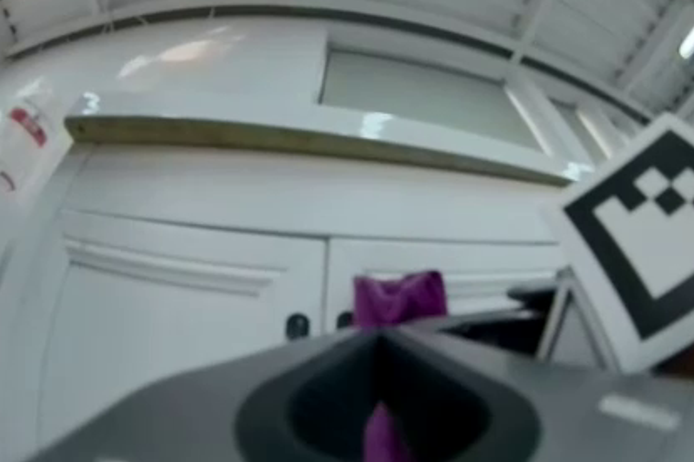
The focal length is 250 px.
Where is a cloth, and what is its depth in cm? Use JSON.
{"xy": [401, 298], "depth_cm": 14.8}
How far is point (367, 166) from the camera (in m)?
0.266
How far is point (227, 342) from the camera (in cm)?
15.2
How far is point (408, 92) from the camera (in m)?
1.641
